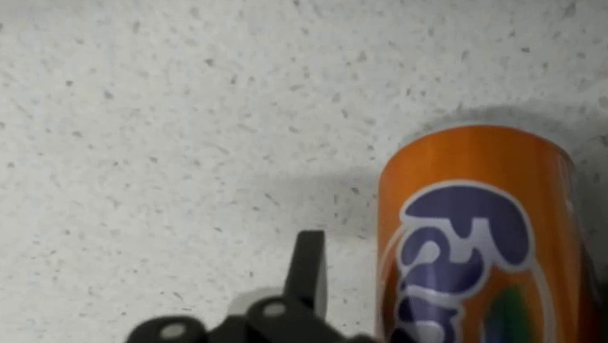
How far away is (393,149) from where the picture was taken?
0.183 meters

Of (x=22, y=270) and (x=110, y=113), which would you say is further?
(x=22, y=270)

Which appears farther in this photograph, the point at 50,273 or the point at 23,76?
the point at 50,273

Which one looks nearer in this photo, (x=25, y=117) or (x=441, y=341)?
(x=441, y=341)

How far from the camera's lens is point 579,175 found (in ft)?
0.582

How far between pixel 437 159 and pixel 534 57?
0.129ft

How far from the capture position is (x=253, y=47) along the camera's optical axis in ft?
0.553

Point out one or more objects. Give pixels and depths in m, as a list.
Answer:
- counter [85,80]: 0.185 m
- orange can [475,163]: 0.147 m

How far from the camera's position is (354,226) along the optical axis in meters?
0.206

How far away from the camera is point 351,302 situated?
0.759 feet

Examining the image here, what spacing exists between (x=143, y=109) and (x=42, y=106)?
0.107 ft

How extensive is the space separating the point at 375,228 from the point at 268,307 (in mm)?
93

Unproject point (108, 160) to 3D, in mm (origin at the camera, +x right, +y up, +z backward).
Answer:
(-65, 3, -204)

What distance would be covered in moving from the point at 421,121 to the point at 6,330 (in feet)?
0.708

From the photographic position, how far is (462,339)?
12.7cm

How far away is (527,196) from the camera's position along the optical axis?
0.464ft

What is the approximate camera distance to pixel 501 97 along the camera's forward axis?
16.5 cm

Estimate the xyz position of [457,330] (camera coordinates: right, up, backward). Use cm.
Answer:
(3.4, -3.6, -12.8)
